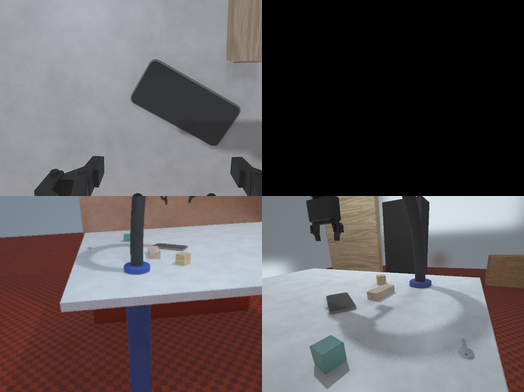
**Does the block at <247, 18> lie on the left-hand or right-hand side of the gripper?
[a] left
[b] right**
b

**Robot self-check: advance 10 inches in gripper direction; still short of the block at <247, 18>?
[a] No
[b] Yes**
a

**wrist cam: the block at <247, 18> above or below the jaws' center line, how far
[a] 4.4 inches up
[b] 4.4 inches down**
a

